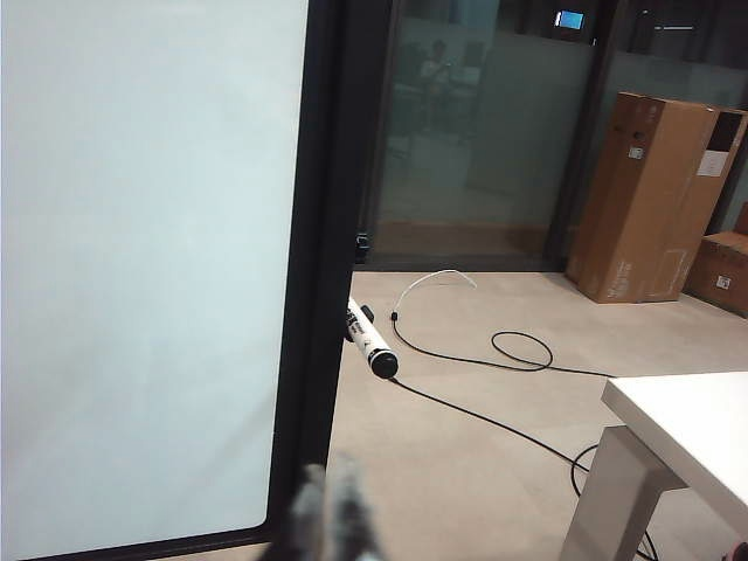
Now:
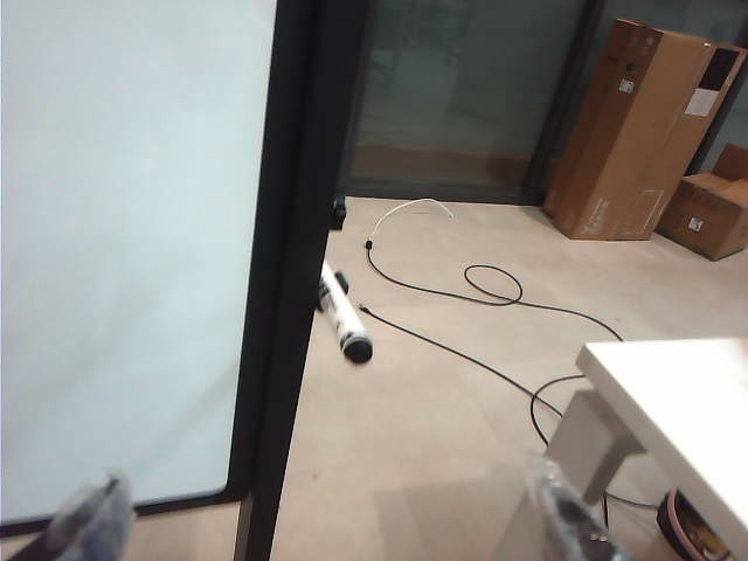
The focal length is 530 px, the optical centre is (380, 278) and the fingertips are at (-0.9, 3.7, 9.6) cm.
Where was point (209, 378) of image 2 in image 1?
[246, 408]
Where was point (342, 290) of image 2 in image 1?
[368, 320]
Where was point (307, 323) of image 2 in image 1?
[338, 347]
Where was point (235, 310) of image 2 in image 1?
[270, 339]
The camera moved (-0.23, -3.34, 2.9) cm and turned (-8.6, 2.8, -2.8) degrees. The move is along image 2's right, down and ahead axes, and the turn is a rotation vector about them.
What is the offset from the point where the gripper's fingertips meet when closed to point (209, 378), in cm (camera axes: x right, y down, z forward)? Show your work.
Same point in image 1: (246, 408)
Lens distortion: small
Without the rotation = (246, 408) rotated by (8.6, -2.8, 2.8) degrees = (217, 320)
Parallax in y = 320 - 378 = -58 px
Pixels from centre = 320 - 278 = 42 px
Depth = (focal length · move down - pixels from centre · move ahead) / parallax = (530 · (-3.34) - 42 · 2.9) / (-58) = (-1770.2 - 121.8) / (-58) = -1892 / (-58) = 32.6 cm
Right of the camera = (x - centre x) · depth / focal length = (209 - 380) · 32.6 / 530 = -10.5 cm
Down from the camera = (y - centre y) · depth / focal length = (378 - 278) · 32.6 / 530 = 6.2 cm
Offset = (right, down, depth) - fingertips = (-10.5, 6.2, 32.6) - (-0.9, 3.7, 9.6) = (-9.6, 2.5, 23.0) cm
Between the fingers? no
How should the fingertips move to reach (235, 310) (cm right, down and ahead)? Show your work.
Same point in image 1: (270, 339)
Lens distortion: small
Without the rotation = (270, 339) rotated by (8.6, -2.8, 2.8) degrees = (242, 253)
Parallax in y = 253 - 310 = -57 px
Pixels from centre = 253 - 278 = -25 px
Depth = (focal length · move down - pixels from centre · move ahead) / parallax = (530 · (-3.34) - (-25) · 2.9) / (-57) = (-1770.2 - (-72.5)) / (-57) = -1697.7 / (-57) = 29.8 cm
Right of the camera = (x - centre x) · depth / focal length = (235 - 380) · 29.8 / 530 = -8.2 cm
Down from the camera = (y - centre y) · depth / focal length = (310 - 278) · 29.8 / 530 = 1.8 cm
Offset = (right, down, depth) - fingertips = (-8.2, 1.8, 29.8) - (-0.9, 3.7, 9.6) = (-7.3, -1.9, 20.2) cm
Between the fingers? no
